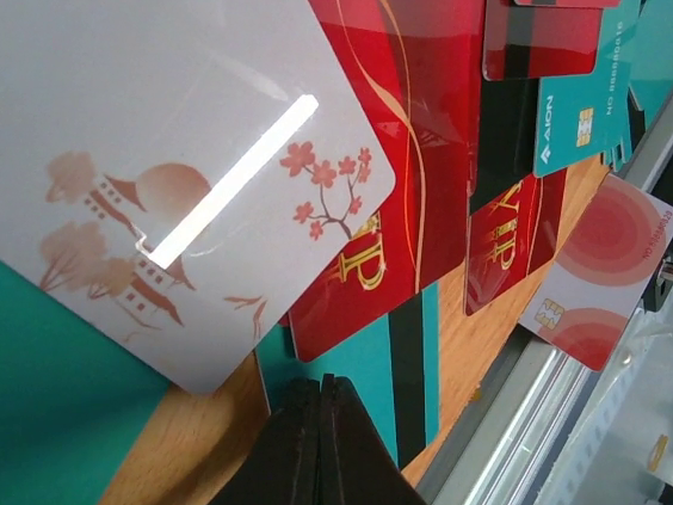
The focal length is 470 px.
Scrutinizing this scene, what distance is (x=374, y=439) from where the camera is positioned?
0.069 metres

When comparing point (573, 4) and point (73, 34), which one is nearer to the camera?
point (73, 34)

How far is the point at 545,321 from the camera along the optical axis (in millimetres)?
195

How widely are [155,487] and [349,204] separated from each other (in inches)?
2.34

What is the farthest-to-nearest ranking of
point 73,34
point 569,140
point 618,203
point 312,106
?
point 618,203, point 569,140, point 312,106, point 73,34

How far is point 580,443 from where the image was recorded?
248 mm

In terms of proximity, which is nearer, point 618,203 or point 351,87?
point 351,87

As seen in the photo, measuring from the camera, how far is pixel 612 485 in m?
0.340

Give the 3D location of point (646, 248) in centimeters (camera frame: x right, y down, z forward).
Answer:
(13.2, -0.2, 20.4)

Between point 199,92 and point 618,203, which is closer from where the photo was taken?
point 199,92

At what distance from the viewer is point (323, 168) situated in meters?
0.079

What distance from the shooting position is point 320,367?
0.322 feet

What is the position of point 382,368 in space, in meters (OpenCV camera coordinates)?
(0.011, 0.028, 0.114)

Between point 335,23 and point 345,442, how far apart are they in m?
0.064

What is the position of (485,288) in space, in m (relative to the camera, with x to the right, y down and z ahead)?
(0.043, 0.010, 0.138)

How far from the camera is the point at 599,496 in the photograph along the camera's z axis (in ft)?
1.051

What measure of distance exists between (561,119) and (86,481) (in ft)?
0.454

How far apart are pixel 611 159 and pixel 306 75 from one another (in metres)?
0.151

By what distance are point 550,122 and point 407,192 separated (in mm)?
59

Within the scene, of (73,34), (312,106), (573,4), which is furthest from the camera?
(573,4)

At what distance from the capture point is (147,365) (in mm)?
71

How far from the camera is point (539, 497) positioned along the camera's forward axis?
22.9cm

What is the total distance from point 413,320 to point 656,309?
0.654 ft
